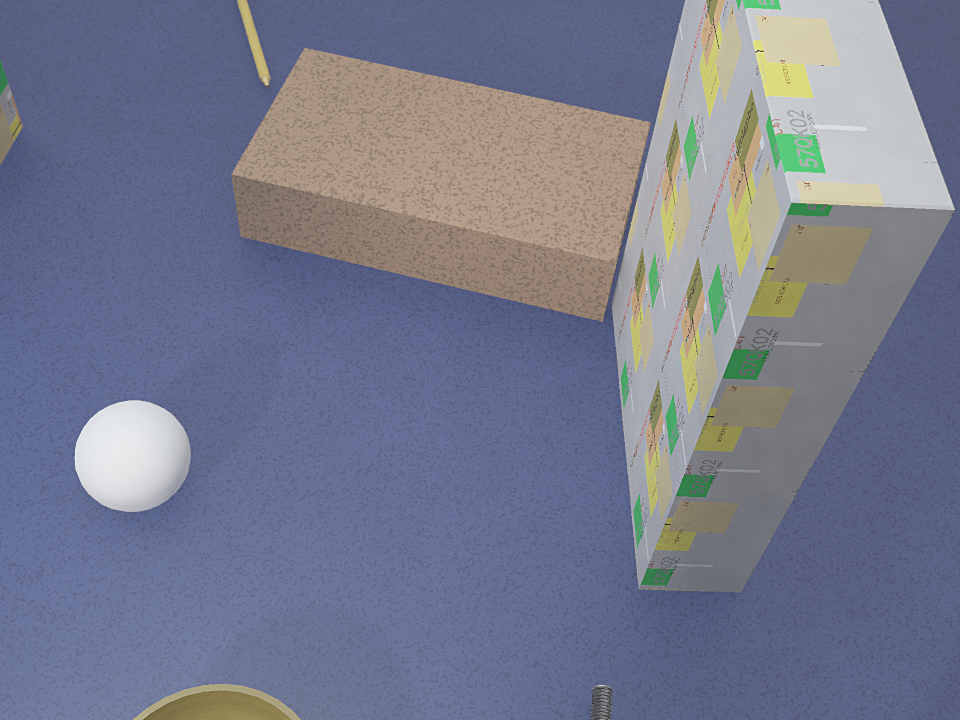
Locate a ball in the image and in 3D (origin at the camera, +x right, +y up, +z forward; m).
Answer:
(132, 456), at (-0.170, -0.047, 0.544)

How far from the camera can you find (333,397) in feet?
2.09

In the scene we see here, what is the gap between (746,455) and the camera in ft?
1.55

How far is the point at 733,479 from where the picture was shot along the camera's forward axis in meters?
0.49

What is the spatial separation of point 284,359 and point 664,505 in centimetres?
24.8

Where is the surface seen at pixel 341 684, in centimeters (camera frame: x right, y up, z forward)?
(-6.6, -15.5, 53.4)

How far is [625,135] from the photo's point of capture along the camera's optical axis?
0.71 metres

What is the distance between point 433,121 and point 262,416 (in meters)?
0.22

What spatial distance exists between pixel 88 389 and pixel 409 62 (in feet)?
1.15

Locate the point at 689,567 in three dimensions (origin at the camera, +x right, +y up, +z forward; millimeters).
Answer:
(104, -103, 554)

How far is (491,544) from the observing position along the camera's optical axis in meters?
0.58

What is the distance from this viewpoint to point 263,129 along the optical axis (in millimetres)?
688

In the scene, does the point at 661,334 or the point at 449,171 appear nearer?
the point at 661,334

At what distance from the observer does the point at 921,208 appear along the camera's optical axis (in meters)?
0.36

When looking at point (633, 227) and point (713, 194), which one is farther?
point (633, 227)

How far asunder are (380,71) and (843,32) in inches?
15.03

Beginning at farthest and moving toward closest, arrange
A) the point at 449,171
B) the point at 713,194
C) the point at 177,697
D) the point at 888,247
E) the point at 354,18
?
the point at 354,18 → the point at 449,171 → the point at 177,697 → the point at 713,194 → the point at 888,247

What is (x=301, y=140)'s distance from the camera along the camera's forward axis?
0.68 metres
